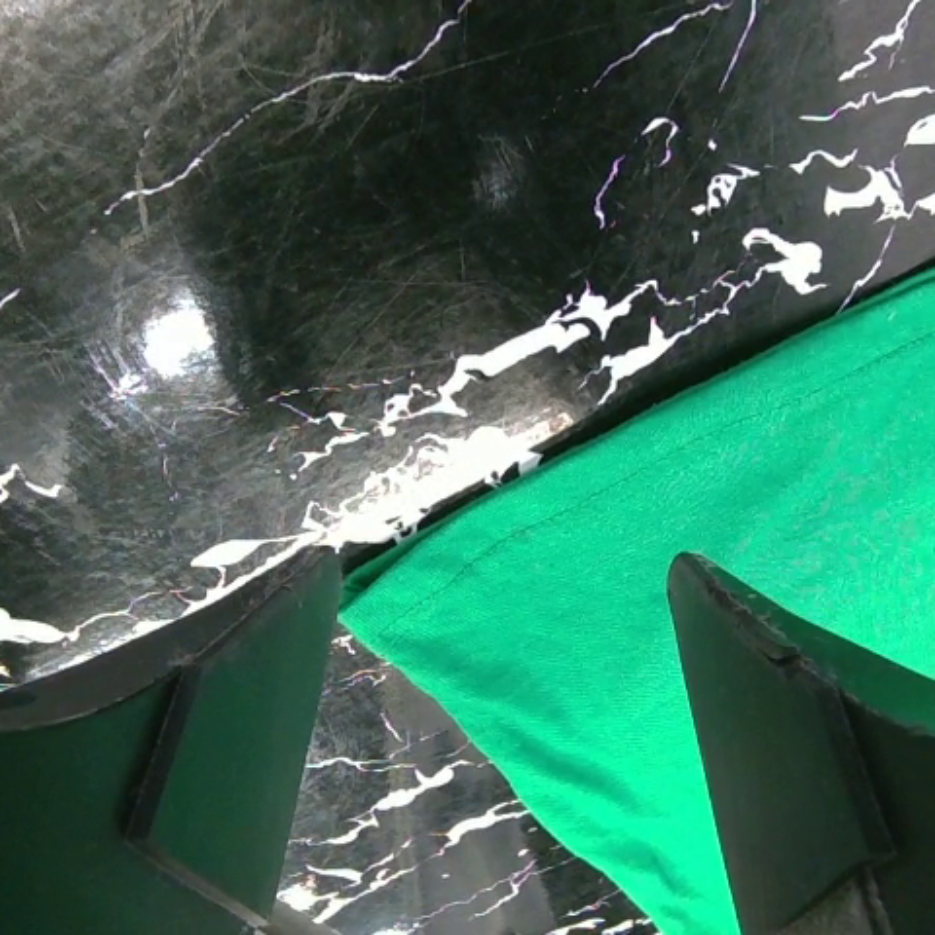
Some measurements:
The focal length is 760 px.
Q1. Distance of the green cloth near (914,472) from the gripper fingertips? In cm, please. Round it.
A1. 13cm

